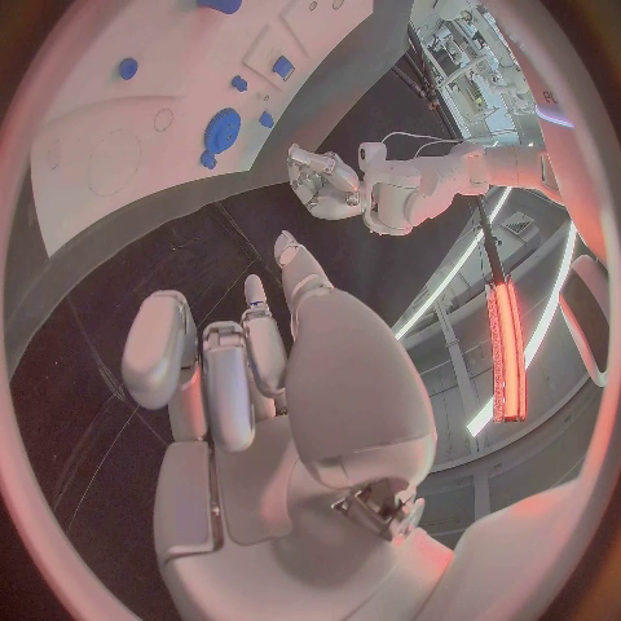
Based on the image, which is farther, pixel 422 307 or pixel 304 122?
pixel 422 307

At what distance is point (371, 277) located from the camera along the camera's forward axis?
1.182 meters

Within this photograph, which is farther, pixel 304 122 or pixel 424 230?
pixel 424 230

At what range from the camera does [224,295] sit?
0.854 meters

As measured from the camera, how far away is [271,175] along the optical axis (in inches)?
20.37

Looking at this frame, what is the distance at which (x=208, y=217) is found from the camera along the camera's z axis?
0.839 m

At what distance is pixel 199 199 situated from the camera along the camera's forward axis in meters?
0.294

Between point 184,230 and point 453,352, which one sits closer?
point 184,230

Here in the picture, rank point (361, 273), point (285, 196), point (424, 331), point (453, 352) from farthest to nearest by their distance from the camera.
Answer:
1. point (424, 331)
2. point (453, 352)
3. point (361, 273)
4. point (285, 196)

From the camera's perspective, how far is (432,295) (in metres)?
2.082

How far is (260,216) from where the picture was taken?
0.984 metres

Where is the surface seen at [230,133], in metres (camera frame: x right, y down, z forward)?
(-0.110, -0.214, 0.198)

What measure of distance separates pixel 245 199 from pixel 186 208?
76.3 centimetres

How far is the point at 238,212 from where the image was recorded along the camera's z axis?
958 mm

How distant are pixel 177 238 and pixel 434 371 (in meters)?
3.533

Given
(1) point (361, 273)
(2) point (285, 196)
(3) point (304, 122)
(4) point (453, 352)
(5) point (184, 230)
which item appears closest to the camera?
(3) point (304, 122)

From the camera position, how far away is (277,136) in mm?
348

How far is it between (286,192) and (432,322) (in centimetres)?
301.4

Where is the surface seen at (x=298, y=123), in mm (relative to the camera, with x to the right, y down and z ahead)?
(-16, -398, 362)

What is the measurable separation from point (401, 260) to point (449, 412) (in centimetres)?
236.1

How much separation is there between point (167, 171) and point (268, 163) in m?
0.333

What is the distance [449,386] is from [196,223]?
3520mm

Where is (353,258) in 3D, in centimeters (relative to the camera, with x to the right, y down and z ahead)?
(33.3, -28.4, 112.6)
